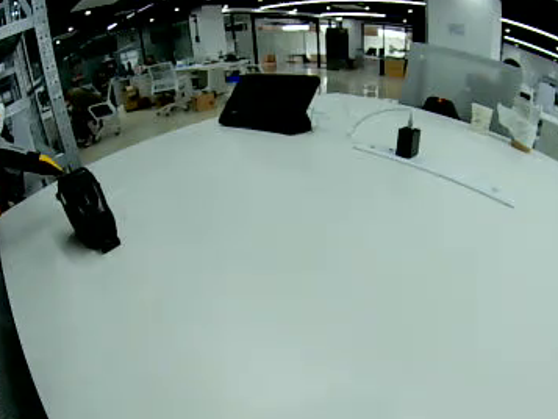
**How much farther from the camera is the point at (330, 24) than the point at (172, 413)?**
527.7 cm

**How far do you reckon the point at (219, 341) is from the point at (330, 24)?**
643.1 cm

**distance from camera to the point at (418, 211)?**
38.0 cm

